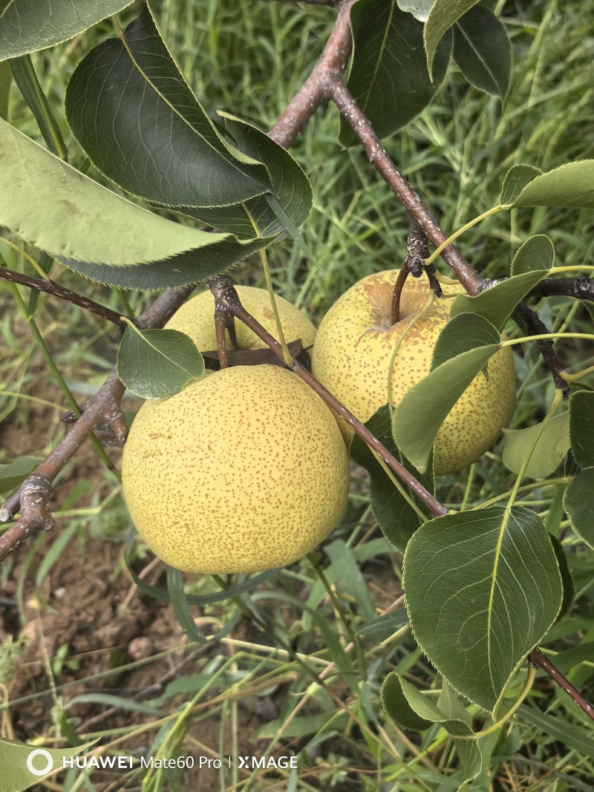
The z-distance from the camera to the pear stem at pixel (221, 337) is 46.5 centimeters.
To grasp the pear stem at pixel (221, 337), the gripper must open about 0.3 centimeters.
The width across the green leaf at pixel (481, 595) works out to 5.6 centimeters.
